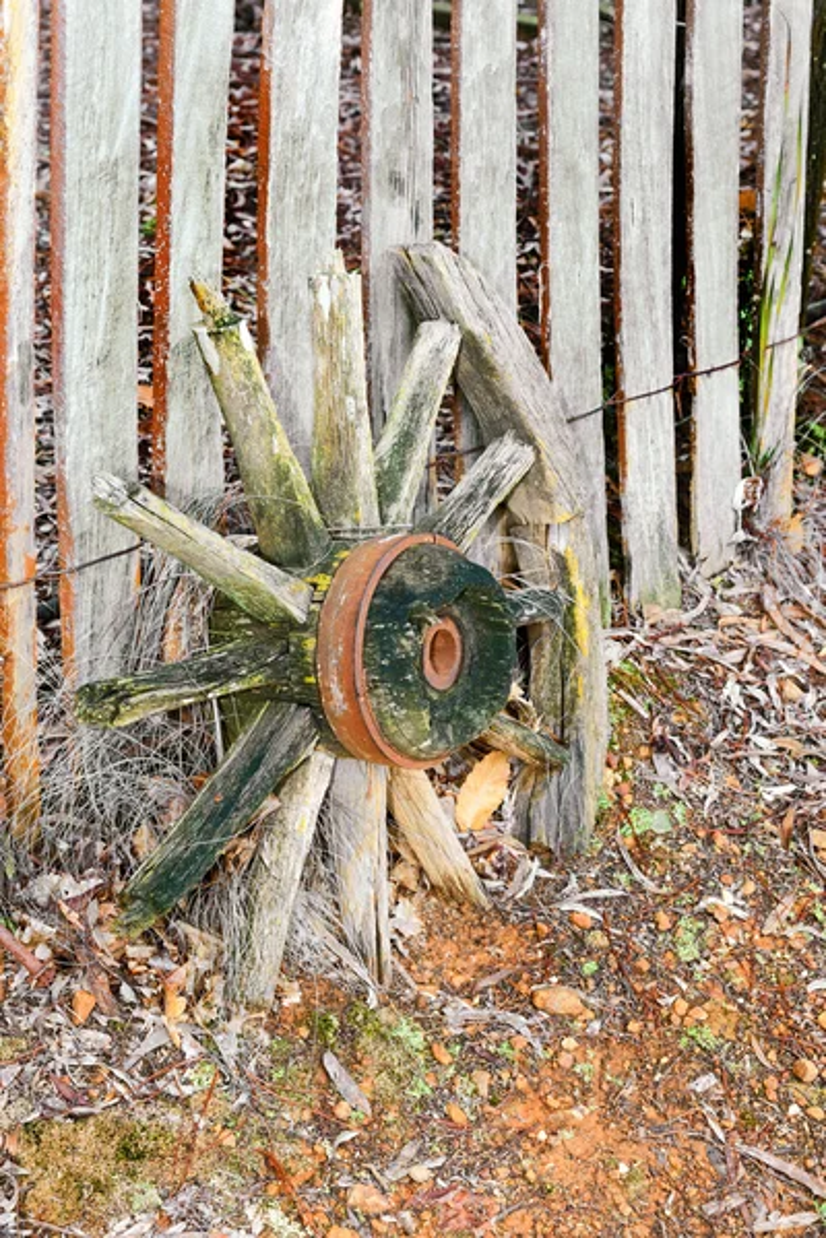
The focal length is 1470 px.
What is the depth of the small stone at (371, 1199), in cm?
275.2
